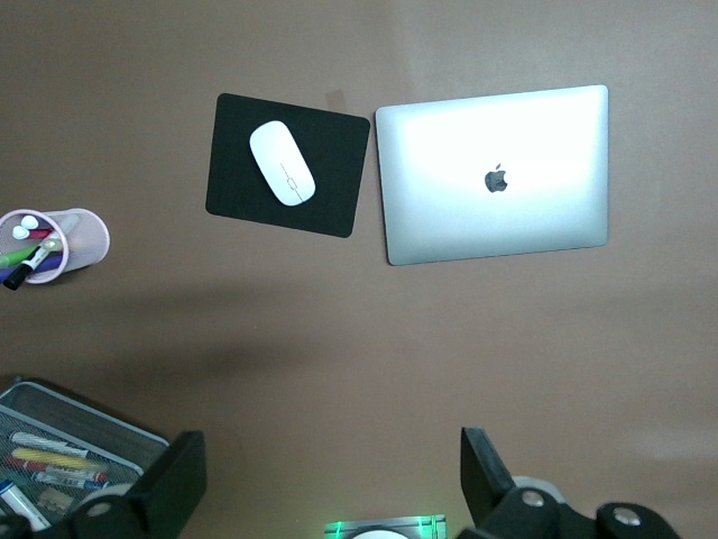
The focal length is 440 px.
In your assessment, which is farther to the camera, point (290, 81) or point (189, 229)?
point (189, 229)

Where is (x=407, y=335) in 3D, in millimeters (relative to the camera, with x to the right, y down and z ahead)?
(66, 89, 634)

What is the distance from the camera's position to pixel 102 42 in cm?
56.4

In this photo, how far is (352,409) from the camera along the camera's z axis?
2.160 ft

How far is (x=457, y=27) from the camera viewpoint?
0.552 metres

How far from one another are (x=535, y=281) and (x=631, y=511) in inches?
21.77

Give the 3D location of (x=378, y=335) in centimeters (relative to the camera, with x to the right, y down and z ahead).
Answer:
(2.3, 8.9, 63.5)

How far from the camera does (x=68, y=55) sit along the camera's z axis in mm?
568

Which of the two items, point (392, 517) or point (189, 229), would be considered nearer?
point (189, 229)

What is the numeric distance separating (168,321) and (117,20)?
40.7 centimetres

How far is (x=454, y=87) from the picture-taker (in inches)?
22.28

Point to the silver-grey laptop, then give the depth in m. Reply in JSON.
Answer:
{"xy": [494, 173], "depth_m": 0.581}

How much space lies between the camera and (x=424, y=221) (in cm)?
59.6

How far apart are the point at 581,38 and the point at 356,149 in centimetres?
32.0

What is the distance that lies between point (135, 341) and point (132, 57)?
395 mm

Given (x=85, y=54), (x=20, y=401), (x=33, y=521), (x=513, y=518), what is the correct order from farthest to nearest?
(x=20, y=401)
(x=85, y=54)
(x=33, y=521)
(x=513, y=518)

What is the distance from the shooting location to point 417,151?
22.75 inches

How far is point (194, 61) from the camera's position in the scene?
0.566m
